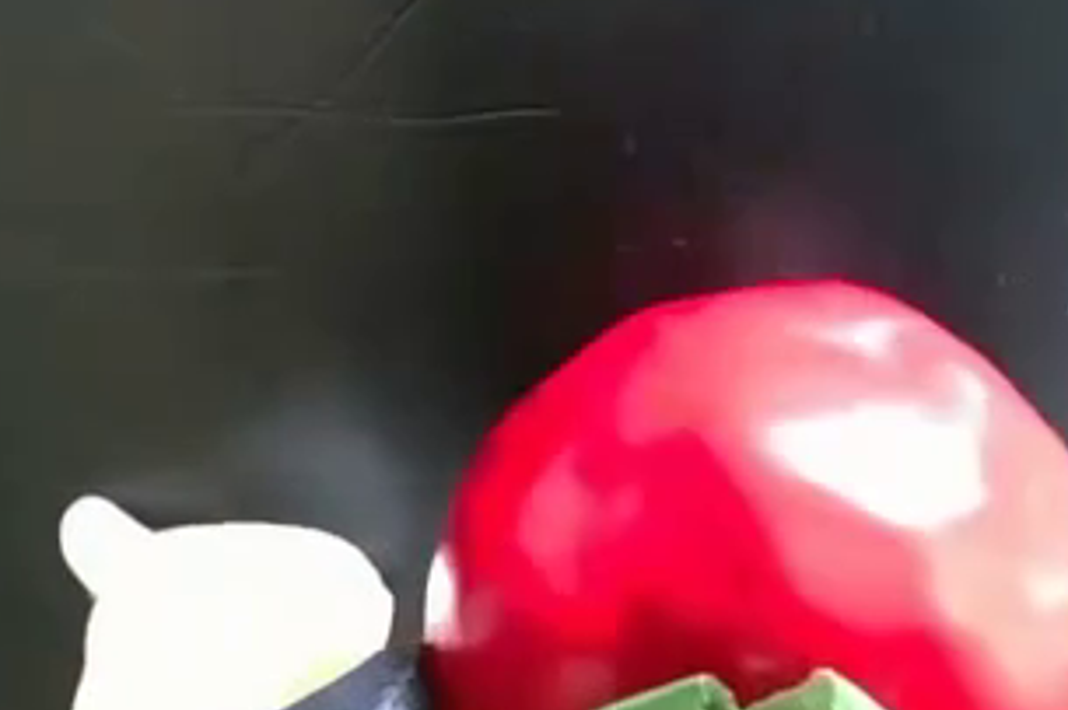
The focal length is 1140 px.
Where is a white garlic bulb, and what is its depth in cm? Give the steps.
Location: (218, 627)
Edges: (85, 649), (386, 638)
Size in the image = sqrt((386 - 85)^2 + (649 - 638)^2) = 301 px
Physical size: about 3.4 cm
Depth = focal length * physical size / size in the image = 1140 * 3.4 / 301 = 12.9 cm
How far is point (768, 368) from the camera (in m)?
0.096
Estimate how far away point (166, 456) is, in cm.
13.8
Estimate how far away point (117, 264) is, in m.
0.130
